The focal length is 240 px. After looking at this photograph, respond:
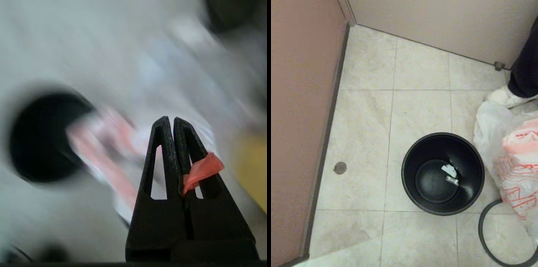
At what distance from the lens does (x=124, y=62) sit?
0.927 meters

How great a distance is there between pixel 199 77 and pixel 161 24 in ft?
0.837

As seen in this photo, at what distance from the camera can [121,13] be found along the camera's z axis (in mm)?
938

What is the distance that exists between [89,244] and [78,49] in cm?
73.6

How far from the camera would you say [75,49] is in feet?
3.108

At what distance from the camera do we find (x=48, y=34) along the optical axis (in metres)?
0.958

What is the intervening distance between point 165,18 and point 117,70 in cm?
27.3

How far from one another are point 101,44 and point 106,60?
0.211 ft

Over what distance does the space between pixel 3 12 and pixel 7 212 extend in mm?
765

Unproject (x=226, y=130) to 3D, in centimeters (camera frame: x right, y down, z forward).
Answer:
(34.2, -1.1, 85.2)

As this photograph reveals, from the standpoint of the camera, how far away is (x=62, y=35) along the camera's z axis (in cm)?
95.4

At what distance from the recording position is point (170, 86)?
35.40 inches

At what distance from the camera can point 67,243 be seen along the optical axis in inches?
35.31

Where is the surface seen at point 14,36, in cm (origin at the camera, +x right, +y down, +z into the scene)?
(-46.0, -37.9, 96.7)

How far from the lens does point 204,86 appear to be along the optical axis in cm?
87.6

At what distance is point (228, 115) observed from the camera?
2.807 ft

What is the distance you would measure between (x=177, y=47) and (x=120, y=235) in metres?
0.738

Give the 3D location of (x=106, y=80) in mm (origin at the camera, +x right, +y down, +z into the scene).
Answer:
(-102, -204, 934)
